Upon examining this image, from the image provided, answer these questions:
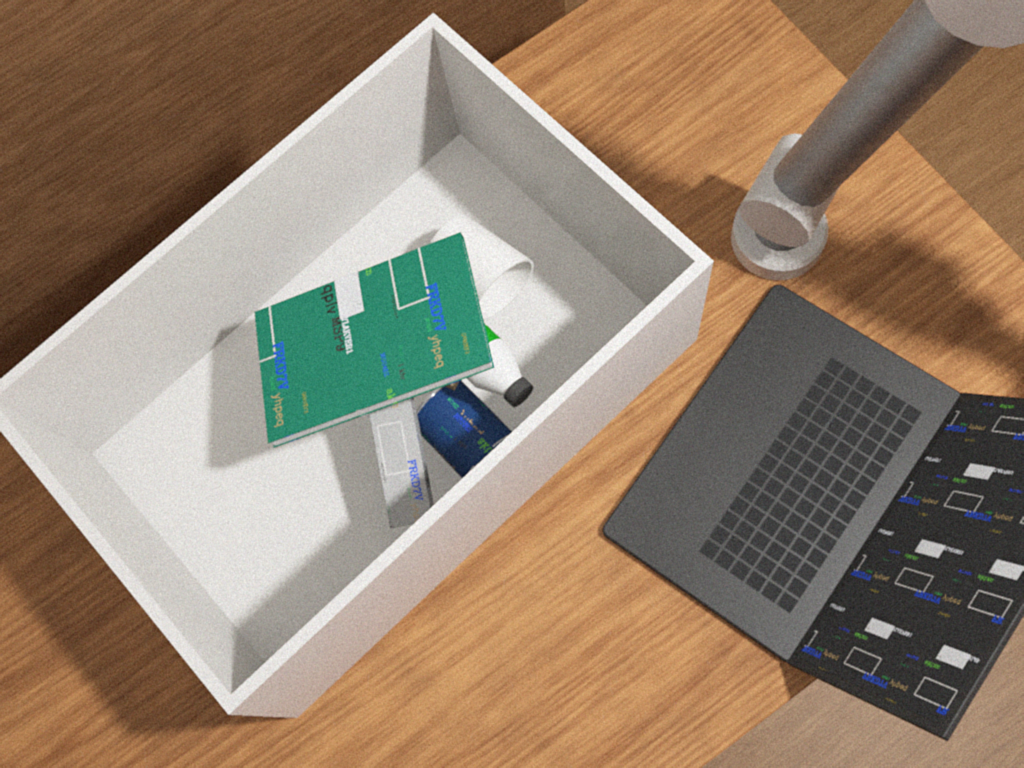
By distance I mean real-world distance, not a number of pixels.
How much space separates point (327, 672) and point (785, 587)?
18.87 inches

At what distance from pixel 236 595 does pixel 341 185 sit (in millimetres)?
469

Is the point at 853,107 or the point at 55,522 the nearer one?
the point at 853,107

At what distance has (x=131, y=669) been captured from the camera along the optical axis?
3.950ft

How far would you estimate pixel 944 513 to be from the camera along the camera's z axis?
1.104 metres

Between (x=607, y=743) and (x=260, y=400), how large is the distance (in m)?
0.541

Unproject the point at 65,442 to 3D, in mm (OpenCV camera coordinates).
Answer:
(-484, 63, 1204)

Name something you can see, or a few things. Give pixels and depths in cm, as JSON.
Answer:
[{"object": "laptop", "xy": [842, 513], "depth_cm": 117.5}, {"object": "book", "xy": [371, 340], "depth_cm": 112.7}]

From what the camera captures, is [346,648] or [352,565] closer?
[346,648]

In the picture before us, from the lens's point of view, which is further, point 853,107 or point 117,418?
point 117,418

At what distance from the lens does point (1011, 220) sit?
2.088m

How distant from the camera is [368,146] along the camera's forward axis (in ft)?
4.045

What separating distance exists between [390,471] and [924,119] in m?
1.506

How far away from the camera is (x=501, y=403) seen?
4.115 ft

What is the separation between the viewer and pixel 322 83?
1796 millimetres

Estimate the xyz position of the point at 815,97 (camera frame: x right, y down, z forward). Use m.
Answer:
(0.365, -0.345, 1.338)

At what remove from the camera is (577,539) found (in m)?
1.204

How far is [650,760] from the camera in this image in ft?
3.708
